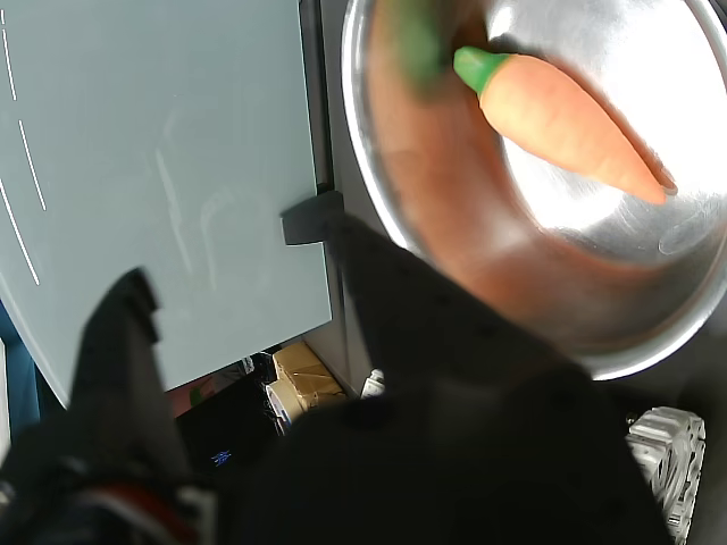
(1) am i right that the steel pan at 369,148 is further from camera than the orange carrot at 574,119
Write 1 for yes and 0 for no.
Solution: 1
